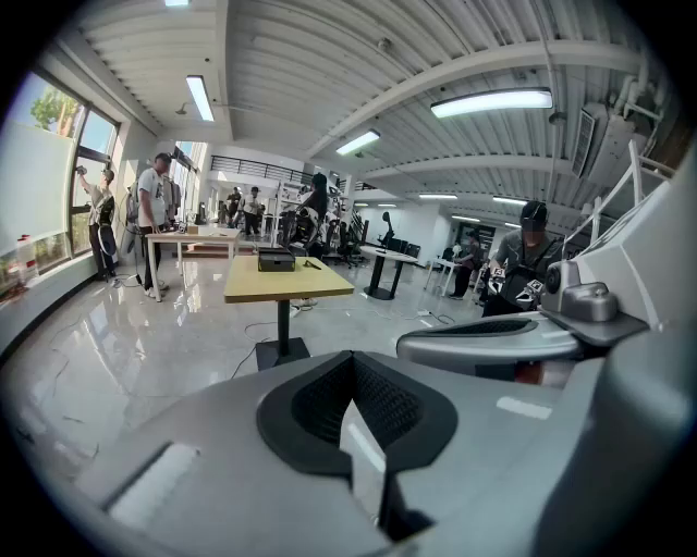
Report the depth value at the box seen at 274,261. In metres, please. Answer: 4.17
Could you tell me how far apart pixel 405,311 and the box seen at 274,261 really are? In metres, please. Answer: 10.22
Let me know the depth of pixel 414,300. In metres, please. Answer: 14.17
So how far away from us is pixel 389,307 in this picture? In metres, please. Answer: 12.07
